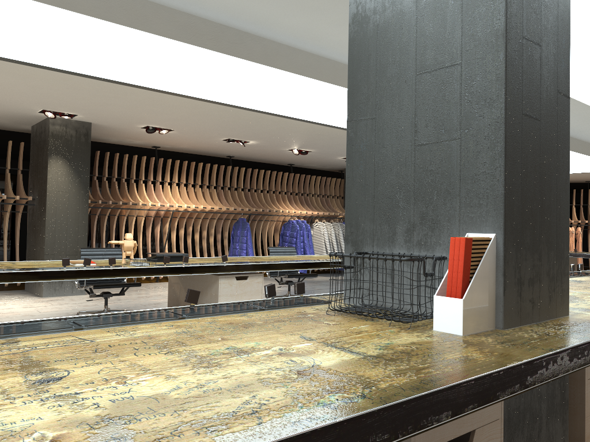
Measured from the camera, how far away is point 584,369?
244 centimetres

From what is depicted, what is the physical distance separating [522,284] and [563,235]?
1.50 ft

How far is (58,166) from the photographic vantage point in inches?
312

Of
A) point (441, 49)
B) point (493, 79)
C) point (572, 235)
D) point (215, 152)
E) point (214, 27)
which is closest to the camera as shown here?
point (493, 79)

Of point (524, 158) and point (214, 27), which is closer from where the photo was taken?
point (524, 158)

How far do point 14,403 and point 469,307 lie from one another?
1521 millimetres

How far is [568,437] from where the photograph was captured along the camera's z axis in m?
2.49

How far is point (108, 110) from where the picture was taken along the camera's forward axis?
7344 mm

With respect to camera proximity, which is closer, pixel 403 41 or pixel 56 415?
pixel 56 415

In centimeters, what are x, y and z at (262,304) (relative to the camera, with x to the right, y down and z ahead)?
(-16, 45, 250)

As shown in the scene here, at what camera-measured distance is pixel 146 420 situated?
101 centimetres

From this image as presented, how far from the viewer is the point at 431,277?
2122mm

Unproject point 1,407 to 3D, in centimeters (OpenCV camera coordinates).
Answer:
(-61, 40, 106)

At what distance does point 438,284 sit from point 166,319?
1.14 m

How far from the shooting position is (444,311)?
197 centimetres

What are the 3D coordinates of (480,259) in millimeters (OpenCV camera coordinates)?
(729, 185, 2010)

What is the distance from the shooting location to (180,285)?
587 cm

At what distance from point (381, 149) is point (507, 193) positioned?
2.26 ft

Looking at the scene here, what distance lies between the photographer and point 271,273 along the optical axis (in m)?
7.42

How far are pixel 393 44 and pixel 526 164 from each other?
87 cm

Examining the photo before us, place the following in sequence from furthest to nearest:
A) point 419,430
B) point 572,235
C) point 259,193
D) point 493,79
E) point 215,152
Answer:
point 572,235 > point 259,193 > point 215,152 > point 493,79 > point 419,430

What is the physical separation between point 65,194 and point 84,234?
70 centimetres

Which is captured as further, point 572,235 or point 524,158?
point 572,235
